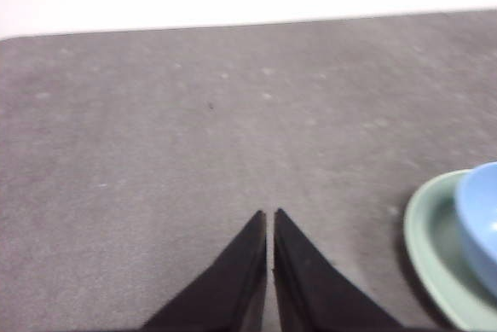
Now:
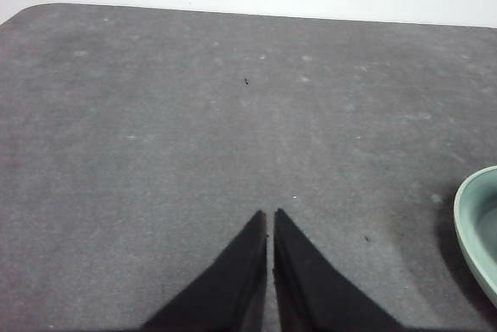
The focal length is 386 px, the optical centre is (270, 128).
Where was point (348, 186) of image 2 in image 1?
[313, 209]
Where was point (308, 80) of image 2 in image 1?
[270, 97]
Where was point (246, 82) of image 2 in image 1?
[211, 107]
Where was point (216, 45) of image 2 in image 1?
[178, 68]
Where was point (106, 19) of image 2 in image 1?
[64, 50]
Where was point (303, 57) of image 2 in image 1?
[263, 70]
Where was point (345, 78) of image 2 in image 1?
[306, 89]
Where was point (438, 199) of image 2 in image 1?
[396, 211]
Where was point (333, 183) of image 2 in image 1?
[299, 208]
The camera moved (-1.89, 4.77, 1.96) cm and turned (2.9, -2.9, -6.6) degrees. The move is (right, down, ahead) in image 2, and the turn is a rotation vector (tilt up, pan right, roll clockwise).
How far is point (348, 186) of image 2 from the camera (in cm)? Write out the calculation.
In image 1: (313, 209)
Lens distortion: small
With the camera's turn undone = (313, 209) rotated by (-2.9, 2.9, 6.6) degrees = (323, 236)
Disparity in y = 236 - 186 = 50 px
Pixels from centre = 236 - 128 = 108 px
Depth = (focal length * move down - pixels from centre * move ahead) / disparity = (386 * 4.77 - 108 * 1.96) / 50 = (1841.22 - 211.68) / 50 = 1629.54 / 50 = 32.6 cm
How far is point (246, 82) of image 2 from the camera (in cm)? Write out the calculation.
In image 1: (211, 107)
Lens distortion: small
With the camera's turn undone = (211, 107) rotated by (-2.9, 2.9, 6.6) degrees = (233, 121)
Disparity in y = 121 - 82 = 39 px
Pixels from centre = 121 - 128 = -7 px
Depth = (focal length * move down - pixels from centre * move ahead) / disparity = (386 * 4.77 - (-7) * 1.96) / 39 = (1841.22 - (-13.72)) / 39 = 1854.94 / 39 = 47.6 cm
